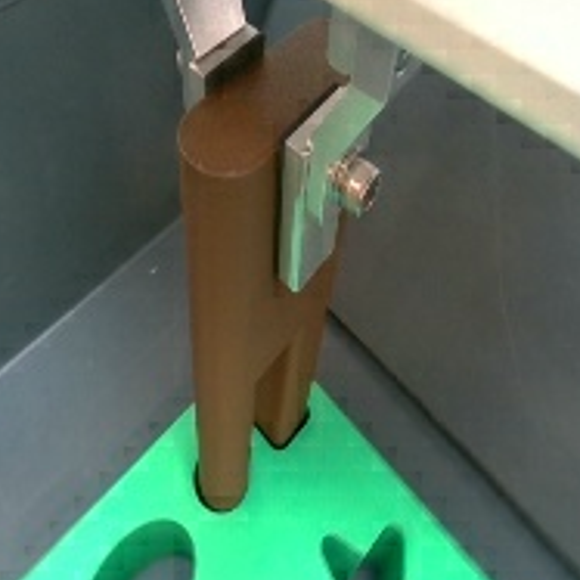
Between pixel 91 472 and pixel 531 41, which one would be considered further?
pixel 91 472

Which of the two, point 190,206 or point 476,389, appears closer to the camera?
point 190,206

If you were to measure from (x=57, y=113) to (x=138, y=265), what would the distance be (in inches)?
4.02

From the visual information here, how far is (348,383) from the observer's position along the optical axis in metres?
0.318

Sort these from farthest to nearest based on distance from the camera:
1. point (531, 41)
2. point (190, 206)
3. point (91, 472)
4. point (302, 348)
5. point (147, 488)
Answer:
point (91, 472)
point (147, 488)
point (302, 348)
point (190, 206)
point (531, 41)

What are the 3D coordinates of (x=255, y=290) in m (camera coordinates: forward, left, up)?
(0.136, 0.010, 0.000)

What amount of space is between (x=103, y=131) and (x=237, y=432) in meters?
0.191

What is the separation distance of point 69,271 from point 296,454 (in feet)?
0.597

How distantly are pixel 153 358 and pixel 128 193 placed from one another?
0.288 ft

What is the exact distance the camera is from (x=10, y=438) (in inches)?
10.86

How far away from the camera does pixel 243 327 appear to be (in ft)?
0.464

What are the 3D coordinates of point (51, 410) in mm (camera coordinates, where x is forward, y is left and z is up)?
(287, 150, -57)

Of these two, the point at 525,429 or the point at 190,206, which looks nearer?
the point at 190,206

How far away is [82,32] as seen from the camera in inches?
10.41

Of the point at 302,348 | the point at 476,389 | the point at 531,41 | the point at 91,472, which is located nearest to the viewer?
the point at 531,41

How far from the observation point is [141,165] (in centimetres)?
32.6

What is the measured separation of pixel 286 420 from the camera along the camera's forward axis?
8.85 inches

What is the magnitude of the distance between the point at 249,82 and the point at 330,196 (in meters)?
0.033

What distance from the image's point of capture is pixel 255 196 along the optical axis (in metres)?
0.114

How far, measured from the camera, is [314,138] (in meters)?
0.110

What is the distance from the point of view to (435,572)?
22.2cm

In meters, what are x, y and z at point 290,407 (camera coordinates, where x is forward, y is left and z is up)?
(0.217, 0.000, -0.040)

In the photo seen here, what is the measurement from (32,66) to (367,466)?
0.237m
